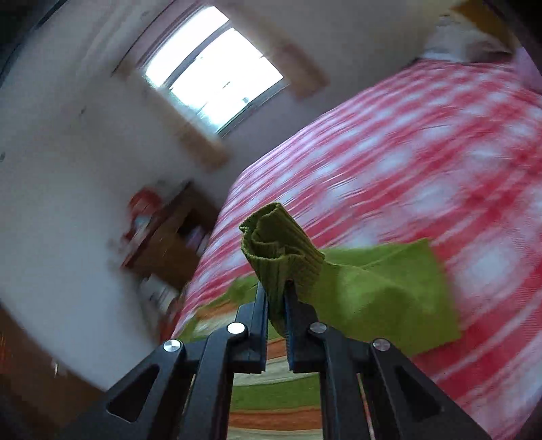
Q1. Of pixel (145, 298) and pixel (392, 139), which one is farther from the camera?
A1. pixel (145, 298)

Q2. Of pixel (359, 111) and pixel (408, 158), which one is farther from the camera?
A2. pixel (359, 111)

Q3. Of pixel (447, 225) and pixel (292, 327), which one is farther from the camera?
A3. pixel (447, 225)

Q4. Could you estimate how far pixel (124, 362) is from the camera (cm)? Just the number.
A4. 119.0

